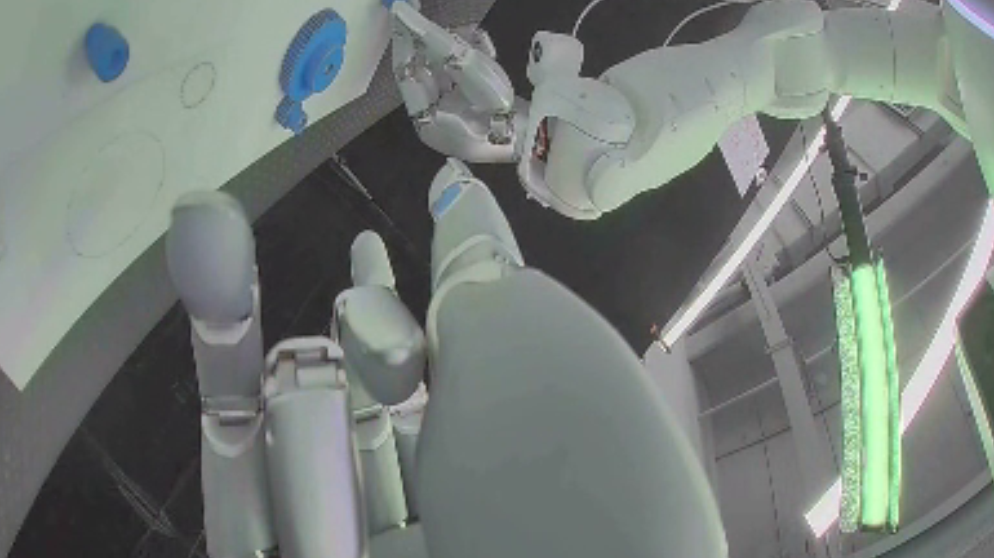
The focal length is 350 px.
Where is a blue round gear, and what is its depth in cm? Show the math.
Location: (313, 60)
Edges: (294, 98), (337, 13)
Span in pixels = √((337 - 294)² + (98 - 13)²) = 95 px
True span ≈ 5.9 cm
Distance from the camera = focal length · true span / span in pixels = 350 · 5.9 / 95 = 21.7 cm
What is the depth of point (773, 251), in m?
2.682
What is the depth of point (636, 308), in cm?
120.1
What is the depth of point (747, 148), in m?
0.974
